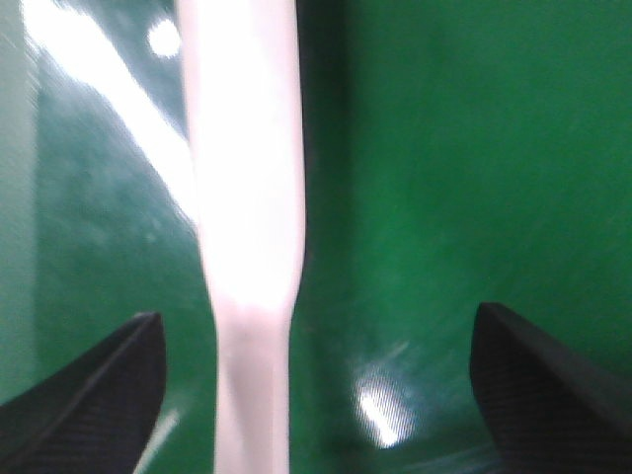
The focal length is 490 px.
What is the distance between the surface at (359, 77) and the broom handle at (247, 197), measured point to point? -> 9.1 centimetres
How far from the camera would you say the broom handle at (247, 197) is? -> 15.9 centimetres
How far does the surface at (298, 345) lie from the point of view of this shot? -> 22.5 centimetres
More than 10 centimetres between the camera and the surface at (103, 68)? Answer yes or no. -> Yes
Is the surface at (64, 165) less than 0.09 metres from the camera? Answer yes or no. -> No
